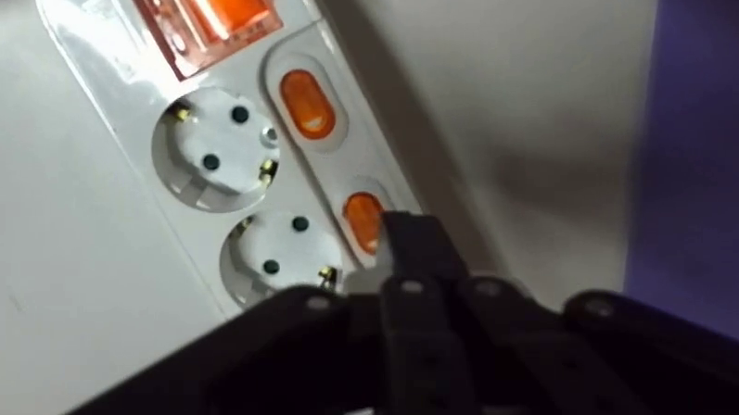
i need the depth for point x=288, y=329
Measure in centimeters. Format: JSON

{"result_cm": 11.2}

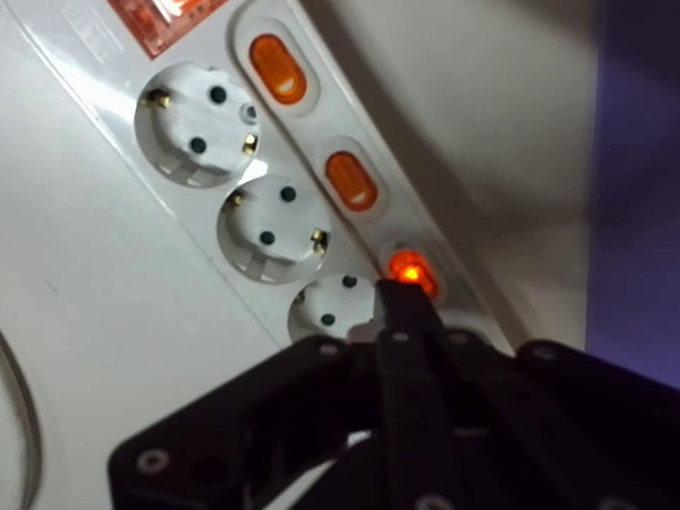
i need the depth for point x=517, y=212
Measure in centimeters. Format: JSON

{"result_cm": 21.5}

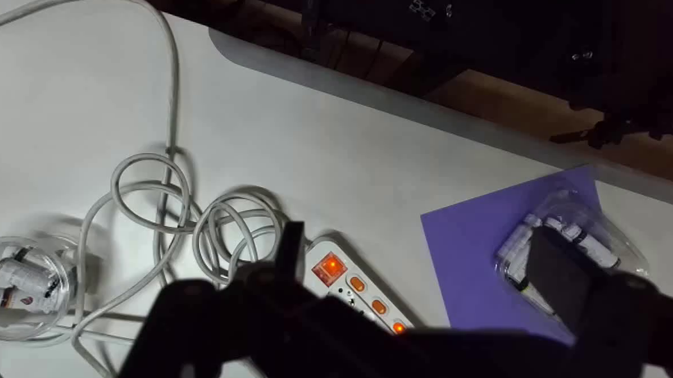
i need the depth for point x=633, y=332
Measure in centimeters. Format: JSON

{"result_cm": 8.8}

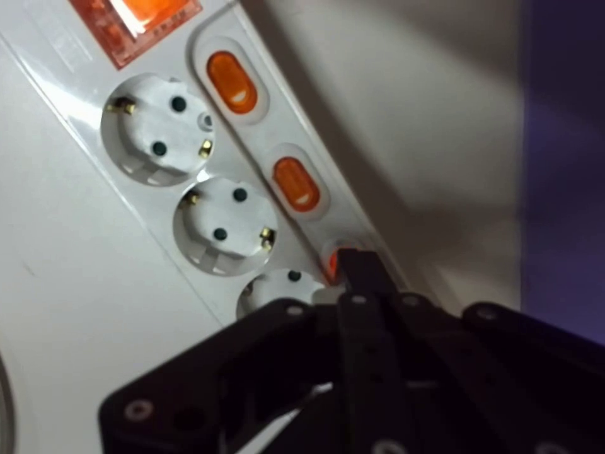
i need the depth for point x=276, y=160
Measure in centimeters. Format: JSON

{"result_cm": 17.3}

